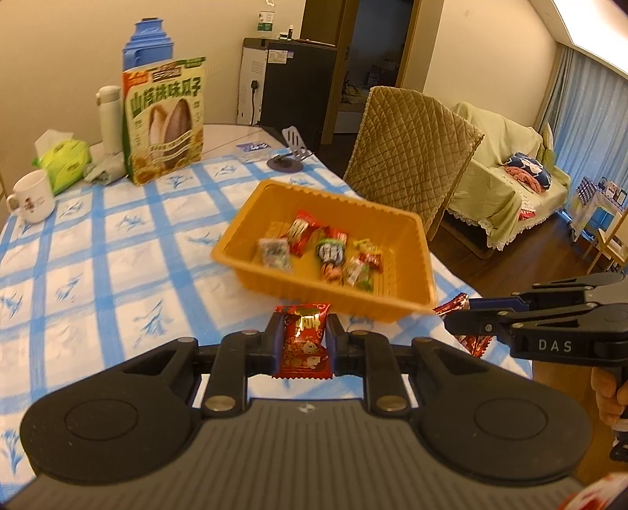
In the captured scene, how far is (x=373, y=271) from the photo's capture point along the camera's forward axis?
1.443ft

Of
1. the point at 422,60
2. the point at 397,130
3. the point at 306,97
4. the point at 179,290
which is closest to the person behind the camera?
the point at 179,290

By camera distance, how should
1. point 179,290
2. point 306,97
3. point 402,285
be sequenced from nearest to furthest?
point 179,290
point 402,285
point 306,97

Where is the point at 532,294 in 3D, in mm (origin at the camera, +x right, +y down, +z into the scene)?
(169, 34, 169)

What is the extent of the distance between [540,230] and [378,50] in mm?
3206

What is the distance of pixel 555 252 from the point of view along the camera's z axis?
2159 mm

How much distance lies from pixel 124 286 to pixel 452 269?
1786mm

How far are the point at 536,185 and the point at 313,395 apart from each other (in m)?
2.822

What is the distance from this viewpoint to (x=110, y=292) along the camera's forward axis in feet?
1.076

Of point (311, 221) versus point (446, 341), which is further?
point (311, 221)

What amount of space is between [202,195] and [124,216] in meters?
0.157

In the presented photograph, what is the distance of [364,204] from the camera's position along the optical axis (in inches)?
18.33

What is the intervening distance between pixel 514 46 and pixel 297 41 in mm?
2432

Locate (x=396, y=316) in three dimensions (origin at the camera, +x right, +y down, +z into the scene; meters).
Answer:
(0.113, 0.084, 0.348)

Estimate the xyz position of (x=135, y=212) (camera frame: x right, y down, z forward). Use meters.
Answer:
(-0.309, -0.066, 0.465)

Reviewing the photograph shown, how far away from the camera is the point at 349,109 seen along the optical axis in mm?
3086

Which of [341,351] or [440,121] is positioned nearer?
[341,351]

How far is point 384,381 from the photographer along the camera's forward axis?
69 mm

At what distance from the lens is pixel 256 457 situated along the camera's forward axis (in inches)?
1.73

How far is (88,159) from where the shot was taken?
52.9cm

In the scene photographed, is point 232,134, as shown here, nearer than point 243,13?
Yes

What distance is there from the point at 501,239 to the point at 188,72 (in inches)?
74.11

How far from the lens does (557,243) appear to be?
2.320 m
